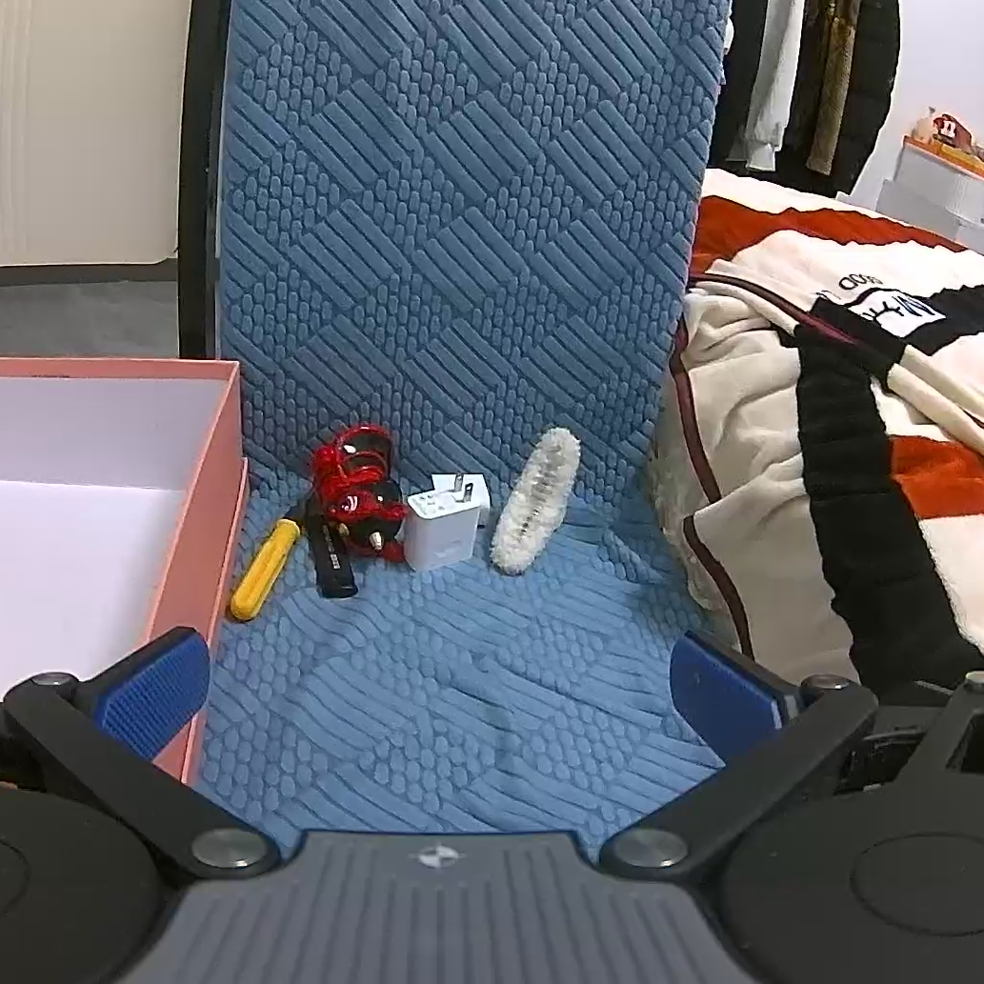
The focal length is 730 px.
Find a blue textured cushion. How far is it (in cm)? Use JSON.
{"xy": [471, 88], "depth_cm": 44.8}
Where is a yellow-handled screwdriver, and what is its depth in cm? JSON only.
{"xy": [260, 578], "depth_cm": 51.6}
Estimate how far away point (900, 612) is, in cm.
35.7
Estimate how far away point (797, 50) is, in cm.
144.3
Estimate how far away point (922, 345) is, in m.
0.511
